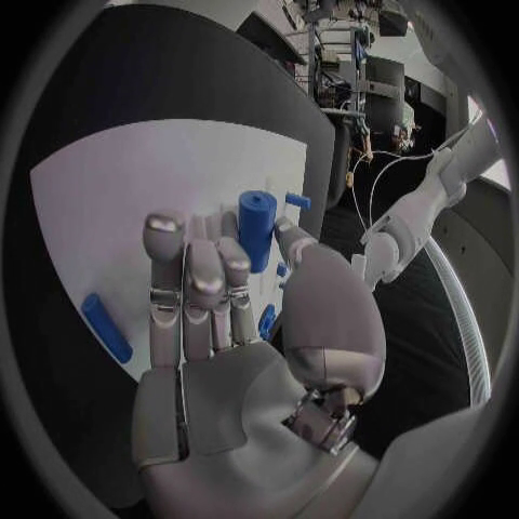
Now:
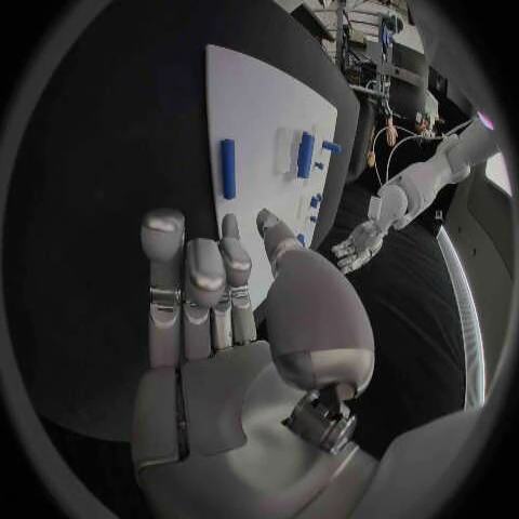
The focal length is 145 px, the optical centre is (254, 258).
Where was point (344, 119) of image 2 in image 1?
[317, 152]
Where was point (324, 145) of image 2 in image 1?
[290, 200]
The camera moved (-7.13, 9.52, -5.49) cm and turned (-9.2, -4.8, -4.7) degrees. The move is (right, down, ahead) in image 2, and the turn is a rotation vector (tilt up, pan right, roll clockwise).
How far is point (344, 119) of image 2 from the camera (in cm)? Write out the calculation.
Same point in image 1: (317, 152)
Lens distortion: too large to triangulate
Depth ≈ 33.6 cm
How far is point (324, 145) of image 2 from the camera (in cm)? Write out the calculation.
Same point in image 1: (290, 200)
Lens distortion: too large to triangulate
Depth ≈ 26.4 cm
